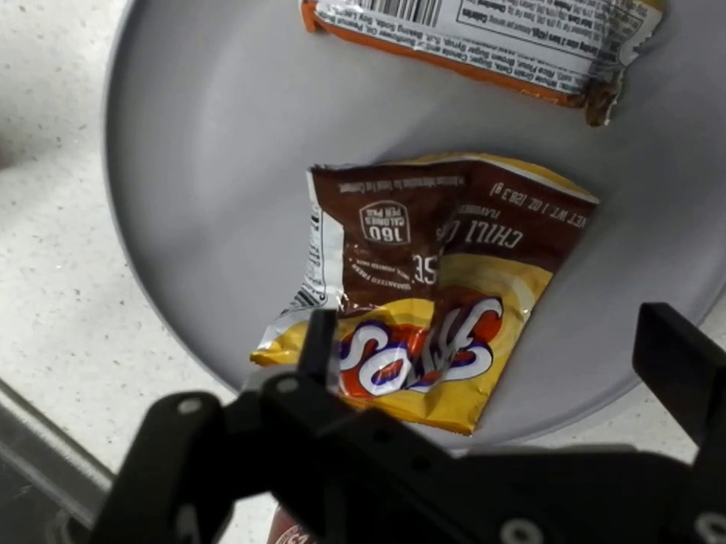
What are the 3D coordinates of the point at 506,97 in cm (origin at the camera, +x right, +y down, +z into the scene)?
(5.7, -7.0, 21.7)

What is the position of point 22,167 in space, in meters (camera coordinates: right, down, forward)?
(-0.150, -0.046, 0.249)

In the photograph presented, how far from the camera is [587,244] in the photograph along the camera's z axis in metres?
0.241

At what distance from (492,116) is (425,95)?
0.029 metres

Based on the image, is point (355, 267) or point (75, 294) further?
point (75, 294)

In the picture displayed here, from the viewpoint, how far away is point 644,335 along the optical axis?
151mm

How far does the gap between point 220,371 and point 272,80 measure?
5.38 inches

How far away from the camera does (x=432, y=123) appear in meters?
0.224

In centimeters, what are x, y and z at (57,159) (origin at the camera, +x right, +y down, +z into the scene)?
(-13.3, -4.9, 24.6)

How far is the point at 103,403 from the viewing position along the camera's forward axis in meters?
0.302

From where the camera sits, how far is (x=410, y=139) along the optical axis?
22.7cm

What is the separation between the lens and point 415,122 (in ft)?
0.736

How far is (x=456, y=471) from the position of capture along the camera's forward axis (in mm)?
81

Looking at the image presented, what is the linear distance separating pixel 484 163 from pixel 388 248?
0.166 feet

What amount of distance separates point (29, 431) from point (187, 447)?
27.2 centimetres

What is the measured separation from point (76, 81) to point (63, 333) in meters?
0.126

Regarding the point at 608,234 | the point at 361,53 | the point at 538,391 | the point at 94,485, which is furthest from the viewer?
the point at 94,485

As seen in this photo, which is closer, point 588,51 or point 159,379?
point 588,51

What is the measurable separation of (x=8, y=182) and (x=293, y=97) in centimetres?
13.6

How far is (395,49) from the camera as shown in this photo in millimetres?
193

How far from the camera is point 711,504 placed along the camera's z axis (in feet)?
0.234

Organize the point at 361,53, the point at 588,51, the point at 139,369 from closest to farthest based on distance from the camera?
the point at 588,51 < the point at 361,53 < the point at 139,369

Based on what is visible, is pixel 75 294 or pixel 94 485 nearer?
pixel 75 294
